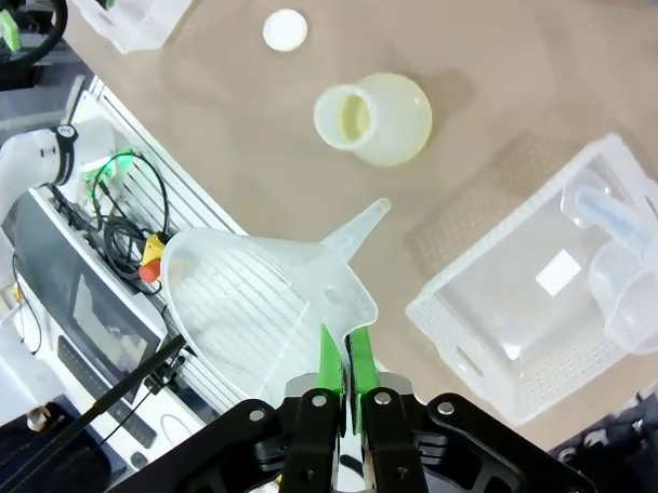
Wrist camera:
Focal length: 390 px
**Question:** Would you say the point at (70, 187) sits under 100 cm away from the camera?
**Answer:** Yes.

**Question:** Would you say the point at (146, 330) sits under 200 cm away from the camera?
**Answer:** Yes.

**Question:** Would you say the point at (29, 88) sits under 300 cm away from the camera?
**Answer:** Yes.

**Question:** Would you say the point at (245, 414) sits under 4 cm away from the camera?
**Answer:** No.

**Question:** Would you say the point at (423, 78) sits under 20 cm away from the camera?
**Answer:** No.

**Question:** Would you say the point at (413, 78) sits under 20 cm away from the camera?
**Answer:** No.

